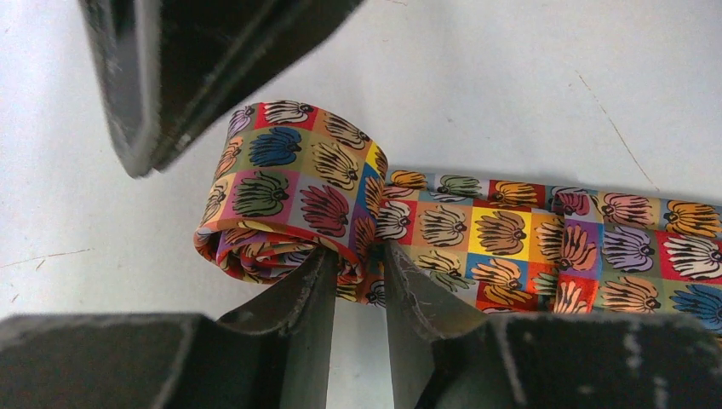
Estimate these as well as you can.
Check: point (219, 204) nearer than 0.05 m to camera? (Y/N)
N
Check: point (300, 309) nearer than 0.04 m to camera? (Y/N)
N
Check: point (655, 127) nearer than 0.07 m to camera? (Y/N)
N
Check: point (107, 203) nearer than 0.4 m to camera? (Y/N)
Y
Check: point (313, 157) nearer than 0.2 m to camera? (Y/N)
Y
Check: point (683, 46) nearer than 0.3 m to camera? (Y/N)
Y
